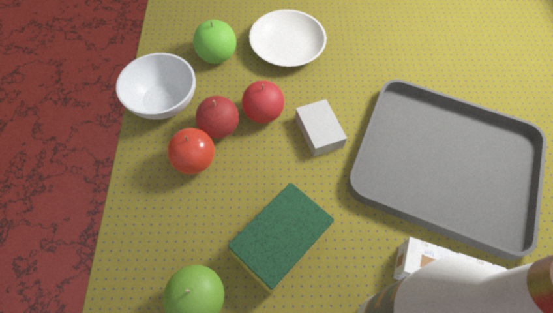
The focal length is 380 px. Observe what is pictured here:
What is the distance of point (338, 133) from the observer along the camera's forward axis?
1.708 feet

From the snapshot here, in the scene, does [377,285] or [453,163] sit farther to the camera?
[453,163]

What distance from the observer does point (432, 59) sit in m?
0.619

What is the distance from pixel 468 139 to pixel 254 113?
311 millimetres

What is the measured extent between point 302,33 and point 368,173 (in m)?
0.271

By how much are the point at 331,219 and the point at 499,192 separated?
244 mm

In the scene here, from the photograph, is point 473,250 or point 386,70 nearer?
point 473,250

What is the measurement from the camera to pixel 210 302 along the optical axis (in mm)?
387

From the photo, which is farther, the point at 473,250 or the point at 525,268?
the point at 473,250

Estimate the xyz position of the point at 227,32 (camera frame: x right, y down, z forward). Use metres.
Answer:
(-0.074, -0.187, 0.565)

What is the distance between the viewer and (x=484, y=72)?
608 mm

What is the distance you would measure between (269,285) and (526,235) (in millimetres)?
333

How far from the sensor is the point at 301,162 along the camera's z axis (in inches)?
20.65

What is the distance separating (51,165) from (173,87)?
3.912 ft

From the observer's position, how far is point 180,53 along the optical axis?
61.5cm

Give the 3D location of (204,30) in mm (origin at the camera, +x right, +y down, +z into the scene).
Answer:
(-107, -186, 558)

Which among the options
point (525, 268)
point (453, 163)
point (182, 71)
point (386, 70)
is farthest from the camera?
point (386, 70)

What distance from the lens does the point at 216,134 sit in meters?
0.508

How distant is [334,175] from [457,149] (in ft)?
0.600

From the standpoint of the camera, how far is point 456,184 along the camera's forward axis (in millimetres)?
510

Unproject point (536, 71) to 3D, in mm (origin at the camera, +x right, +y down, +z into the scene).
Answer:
(423, -139, 612)

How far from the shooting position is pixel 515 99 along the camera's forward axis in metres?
0.584

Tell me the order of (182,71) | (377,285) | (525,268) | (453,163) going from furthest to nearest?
(182,71) > (453,163) > (377,285) > (525,268)
